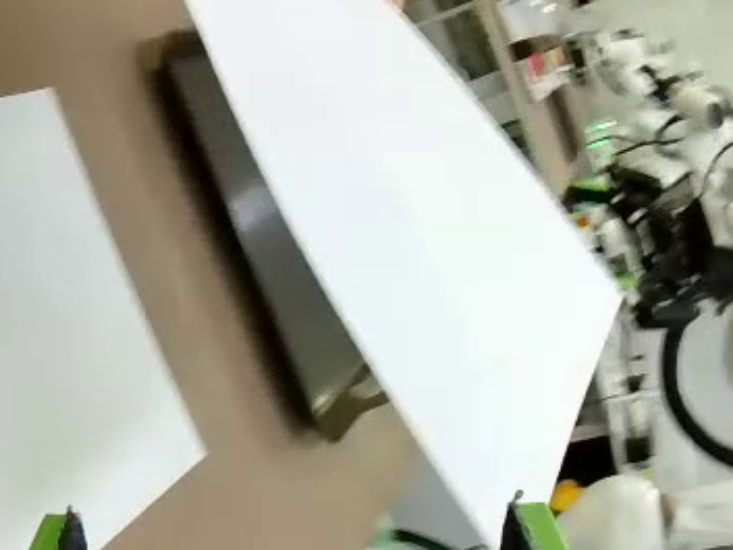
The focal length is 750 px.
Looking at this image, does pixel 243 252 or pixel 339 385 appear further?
pixel 339 385

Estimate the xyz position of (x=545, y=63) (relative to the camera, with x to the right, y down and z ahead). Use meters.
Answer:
(0.549, -0.644, 2.182)

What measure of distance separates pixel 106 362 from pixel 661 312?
42.9 cm

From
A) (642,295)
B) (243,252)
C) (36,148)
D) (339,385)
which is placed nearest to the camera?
(36,148)

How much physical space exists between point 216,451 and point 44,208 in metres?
0.23

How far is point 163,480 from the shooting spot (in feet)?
1.65

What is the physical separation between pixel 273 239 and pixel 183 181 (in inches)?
4.51

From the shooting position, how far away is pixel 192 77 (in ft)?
2.09

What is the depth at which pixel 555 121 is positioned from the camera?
240.4 centimetres

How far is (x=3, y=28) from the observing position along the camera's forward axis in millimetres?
467

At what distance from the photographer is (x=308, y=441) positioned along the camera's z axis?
677 mm

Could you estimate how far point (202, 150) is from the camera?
1.996ft

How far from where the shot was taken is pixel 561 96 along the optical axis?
265.5 centimetres

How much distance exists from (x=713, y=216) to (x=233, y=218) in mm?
407

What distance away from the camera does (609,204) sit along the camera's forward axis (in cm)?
62.8

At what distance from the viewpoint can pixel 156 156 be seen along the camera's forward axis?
589 millimetres

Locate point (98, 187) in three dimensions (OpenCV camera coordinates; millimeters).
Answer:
(-194, -65, 518)

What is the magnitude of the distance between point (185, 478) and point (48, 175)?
0.24 meters

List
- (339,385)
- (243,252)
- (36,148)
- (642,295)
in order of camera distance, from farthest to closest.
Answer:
(339,385), (243,252), (642,295), (36,148)

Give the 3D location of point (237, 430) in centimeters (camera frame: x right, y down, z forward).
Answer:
(-10.4, 12.6, 59.2)

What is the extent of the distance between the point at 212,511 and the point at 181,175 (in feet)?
0.91

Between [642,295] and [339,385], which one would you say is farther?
[339,385]
